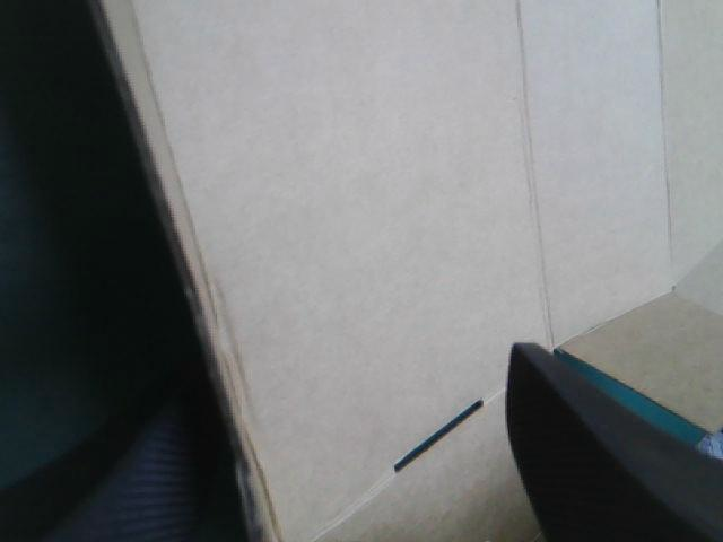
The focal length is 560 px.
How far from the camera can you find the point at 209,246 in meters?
0.19

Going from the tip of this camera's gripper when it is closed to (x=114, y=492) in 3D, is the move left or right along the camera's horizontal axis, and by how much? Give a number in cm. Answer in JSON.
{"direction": "left", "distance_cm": 3.2}

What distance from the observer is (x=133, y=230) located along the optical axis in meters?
0.17

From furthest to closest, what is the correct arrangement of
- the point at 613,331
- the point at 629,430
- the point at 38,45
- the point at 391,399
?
the point at 613,331, the point at 391,399, the point at 38,45, the point at 629,430

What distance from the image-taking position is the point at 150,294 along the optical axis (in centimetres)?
17.7

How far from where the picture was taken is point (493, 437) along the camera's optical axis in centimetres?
28.4

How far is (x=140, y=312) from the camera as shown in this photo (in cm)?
17.5

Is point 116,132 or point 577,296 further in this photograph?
point 577,296

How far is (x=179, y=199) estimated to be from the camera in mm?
181

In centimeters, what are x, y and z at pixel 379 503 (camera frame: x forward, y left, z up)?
(24.1, -0.9, -11.1)

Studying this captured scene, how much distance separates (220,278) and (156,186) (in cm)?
3.7

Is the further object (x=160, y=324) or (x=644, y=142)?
(x=644, y=142)

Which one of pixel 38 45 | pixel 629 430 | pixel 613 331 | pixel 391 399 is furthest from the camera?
pixel 613 331

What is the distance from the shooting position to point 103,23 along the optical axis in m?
0.16

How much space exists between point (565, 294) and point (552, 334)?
0.078 ft

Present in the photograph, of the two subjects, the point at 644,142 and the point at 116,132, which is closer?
the point at 116,132

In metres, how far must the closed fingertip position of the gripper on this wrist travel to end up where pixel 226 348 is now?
0.09

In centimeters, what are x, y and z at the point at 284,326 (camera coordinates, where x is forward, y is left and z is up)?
(20.7, 2.7, -3.1)

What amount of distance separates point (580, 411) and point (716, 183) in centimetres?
41.8

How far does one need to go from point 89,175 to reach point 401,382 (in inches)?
5.89

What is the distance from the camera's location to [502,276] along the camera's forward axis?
0.28 meters

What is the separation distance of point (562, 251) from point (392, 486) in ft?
0.51

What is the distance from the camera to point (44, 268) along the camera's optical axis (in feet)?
0.52

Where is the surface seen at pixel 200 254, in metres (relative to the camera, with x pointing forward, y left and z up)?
(0.186, 0.052, -0.004)

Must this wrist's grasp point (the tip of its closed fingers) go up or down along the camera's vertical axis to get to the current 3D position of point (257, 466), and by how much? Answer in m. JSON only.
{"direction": "down", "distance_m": 0.050}

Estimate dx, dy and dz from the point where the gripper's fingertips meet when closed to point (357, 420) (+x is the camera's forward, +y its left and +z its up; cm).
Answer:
(11.1, 0.1, -4.2)
